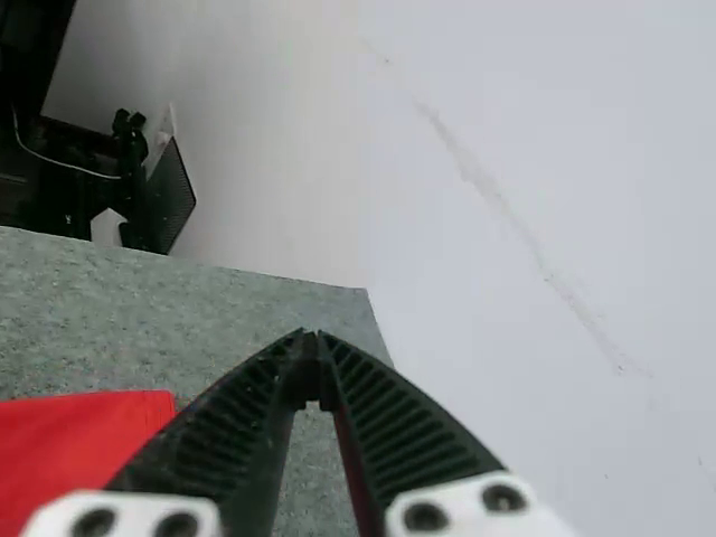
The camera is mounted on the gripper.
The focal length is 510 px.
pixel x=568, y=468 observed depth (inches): 16.8
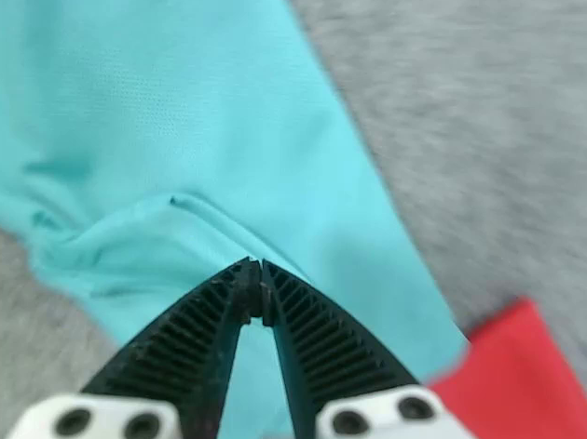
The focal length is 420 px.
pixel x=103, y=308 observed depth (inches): 7.2
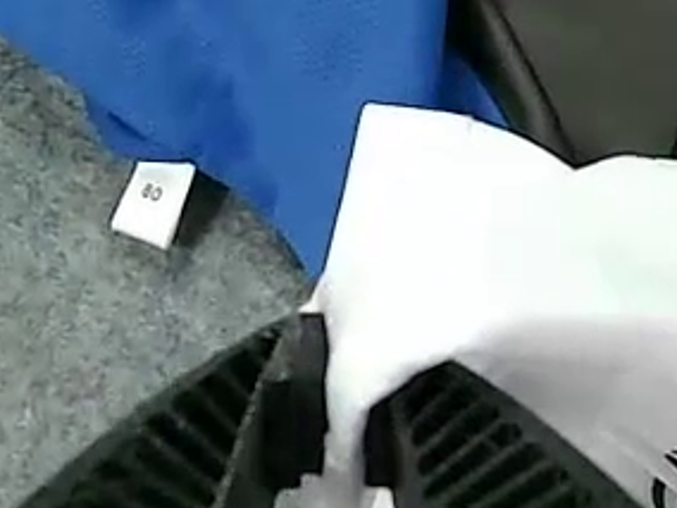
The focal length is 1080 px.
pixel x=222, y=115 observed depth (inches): 7.5
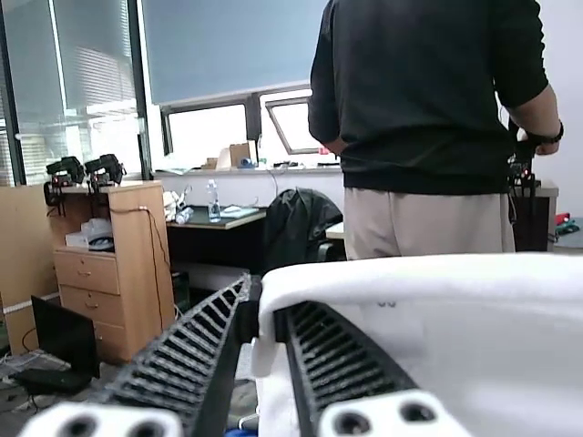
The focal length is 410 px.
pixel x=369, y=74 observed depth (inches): 30.8
